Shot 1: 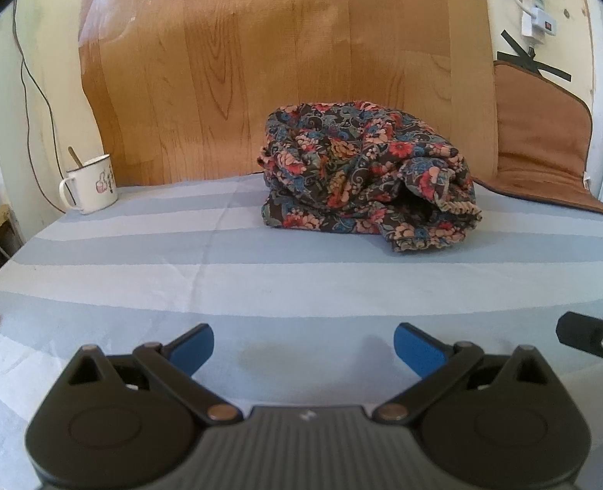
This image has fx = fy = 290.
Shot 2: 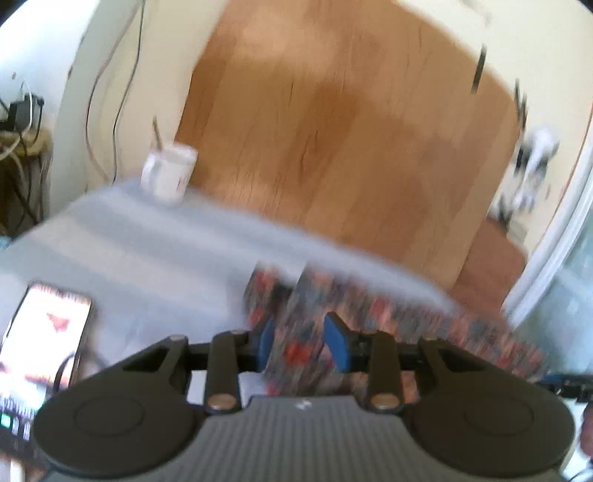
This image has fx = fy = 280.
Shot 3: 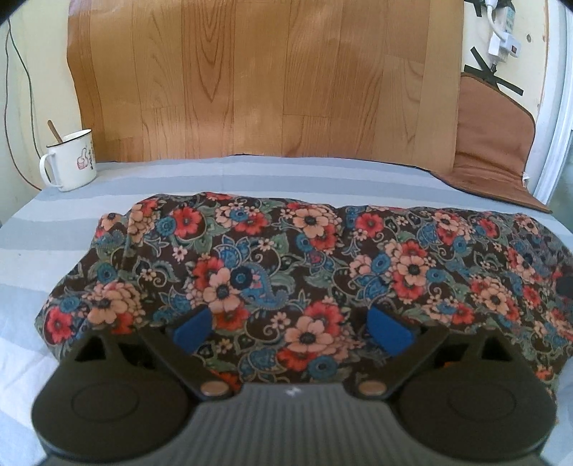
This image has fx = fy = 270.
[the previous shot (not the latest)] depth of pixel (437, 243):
62.9 centimetres
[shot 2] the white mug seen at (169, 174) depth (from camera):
38.4 centimetres
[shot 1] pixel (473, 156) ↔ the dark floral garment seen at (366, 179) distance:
32.8 centimetres
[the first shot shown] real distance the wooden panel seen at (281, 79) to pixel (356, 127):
20.0 centimetres
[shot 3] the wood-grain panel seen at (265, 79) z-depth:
37.5 centimetres
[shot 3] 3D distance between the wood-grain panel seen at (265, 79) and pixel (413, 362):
44.3 centimetres
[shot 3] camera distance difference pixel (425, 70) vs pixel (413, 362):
29.9 centimetres
